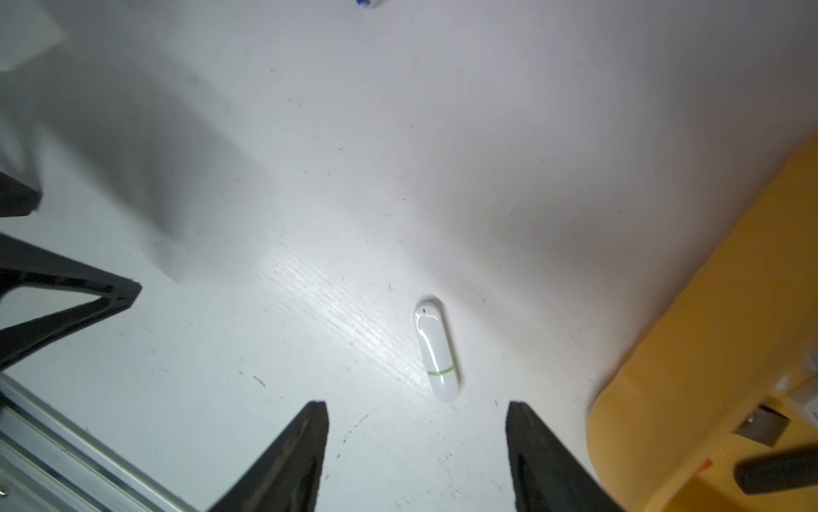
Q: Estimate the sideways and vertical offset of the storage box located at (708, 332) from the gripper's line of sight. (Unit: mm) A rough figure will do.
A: 129 mm to the right, 5 mm up.
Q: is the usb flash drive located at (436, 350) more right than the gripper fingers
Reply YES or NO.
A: YES.
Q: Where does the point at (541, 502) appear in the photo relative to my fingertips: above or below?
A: Below.
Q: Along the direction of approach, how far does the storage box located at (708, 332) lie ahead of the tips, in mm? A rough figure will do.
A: 35 mm.
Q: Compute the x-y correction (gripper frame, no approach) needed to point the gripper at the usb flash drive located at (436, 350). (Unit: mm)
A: 15 mm to the right, 33 mm down.
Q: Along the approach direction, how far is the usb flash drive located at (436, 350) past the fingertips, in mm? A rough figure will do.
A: 64 mm.
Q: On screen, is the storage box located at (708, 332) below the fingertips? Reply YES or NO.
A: NO.
